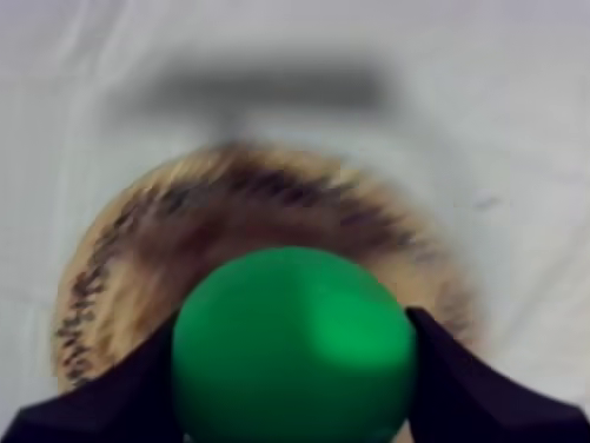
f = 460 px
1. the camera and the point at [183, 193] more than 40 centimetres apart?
No
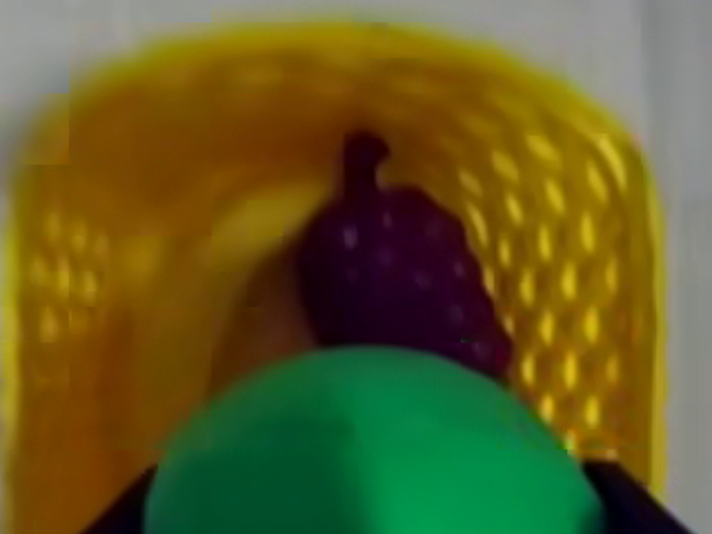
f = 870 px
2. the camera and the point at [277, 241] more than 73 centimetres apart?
No
